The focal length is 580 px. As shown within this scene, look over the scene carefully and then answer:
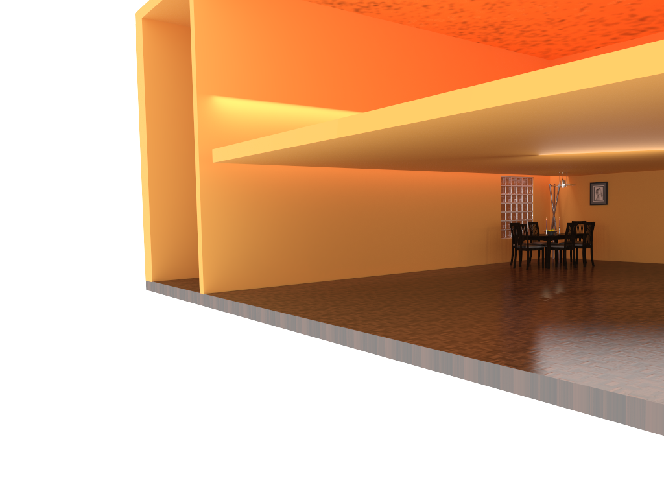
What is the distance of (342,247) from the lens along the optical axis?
29.8 ft

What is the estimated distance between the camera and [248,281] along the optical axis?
812 centimetres

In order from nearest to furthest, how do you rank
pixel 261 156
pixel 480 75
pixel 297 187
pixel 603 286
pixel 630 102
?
pixel 630 102 < pixel 261 156 < pixel 603 286 < pixel 297 187 < pixel 480 75

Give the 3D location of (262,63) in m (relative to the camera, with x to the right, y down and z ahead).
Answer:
(-0.98, -2.62, 8.13)

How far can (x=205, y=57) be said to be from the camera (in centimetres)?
762

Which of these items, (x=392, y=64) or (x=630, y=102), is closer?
(x=630, y=102)

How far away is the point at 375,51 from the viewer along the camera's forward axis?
934cm

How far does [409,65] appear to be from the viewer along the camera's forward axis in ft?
32.1

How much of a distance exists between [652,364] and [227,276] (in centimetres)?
546

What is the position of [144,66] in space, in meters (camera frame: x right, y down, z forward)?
(-2.98, -2.90, 9.14)

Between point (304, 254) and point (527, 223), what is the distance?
5583 mm

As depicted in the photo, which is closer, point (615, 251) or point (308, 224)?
point (308, 224)

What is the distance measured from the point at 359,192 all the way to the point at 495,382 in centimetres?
570

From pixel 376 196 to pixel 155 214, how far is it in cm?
361

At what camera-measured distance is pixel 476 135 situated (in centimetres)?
517

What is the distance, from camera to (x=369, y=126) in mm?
4800

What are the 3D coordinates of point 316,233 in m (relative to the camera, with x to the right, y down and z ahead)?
(-0.24, -0.23, 8.77)

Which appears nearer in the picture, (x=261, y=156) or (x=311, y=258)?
(x=261, y=156)

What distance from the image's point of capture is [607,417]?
3.26m

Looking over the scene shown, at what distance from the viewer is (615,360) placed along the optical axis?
3.90 metres

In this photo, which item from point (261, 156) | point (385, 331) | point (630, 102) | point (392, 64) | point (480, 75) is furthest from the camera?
point (480, 75)

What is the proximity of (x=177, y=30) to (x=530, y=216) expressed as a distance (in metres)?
7.74

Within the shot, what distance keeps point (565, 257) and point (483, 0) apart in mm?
4437
